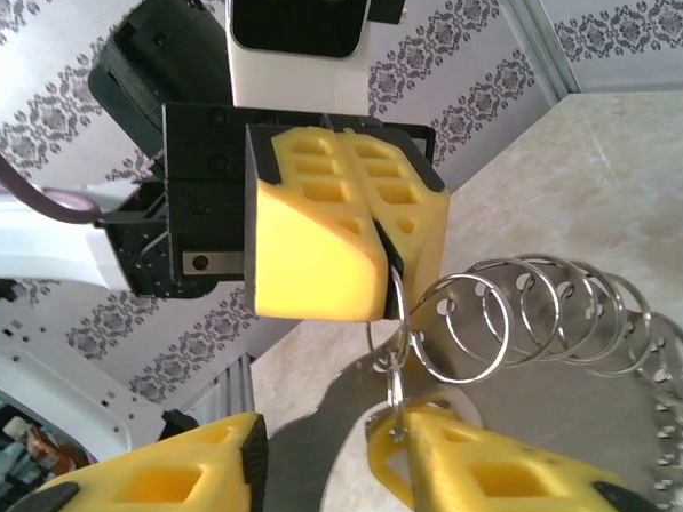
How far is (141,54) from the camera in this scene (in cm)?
20.5

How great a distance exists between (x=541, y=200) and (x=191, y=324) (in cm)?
58.1

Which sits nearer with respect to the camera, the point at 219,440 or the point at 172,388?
the point at 219,440

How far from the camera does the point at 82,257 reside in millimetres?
272

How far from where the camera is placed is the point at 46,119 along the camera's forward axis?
627 mm

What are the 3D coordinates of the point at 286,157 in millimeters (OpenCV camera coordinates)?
(-14, -26, 119)

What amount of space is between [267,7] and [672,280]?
1.326ft

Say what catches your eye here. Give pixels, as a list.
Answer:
- small ring [395, 389]

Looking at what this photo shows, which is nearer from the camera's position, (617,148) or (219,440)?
(219,440)

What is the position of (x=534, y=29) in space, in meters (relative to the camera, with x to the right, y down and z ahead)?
(0.315, -0.370, 0.738)

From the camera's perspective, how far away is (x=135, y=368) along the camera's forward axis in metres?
0.771

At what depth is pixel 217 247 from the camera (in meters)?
0.168

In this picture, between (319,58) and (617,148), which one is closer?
(319,58)

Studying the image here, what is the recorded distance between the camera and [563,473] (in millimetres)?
66

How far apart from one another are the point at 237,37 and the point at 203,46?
8.1 centimetres

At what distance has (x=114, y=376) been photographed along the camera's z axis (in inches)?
30.19

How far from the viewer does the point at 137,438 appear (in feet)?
1.445

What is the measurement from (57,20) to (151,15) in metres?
0.530
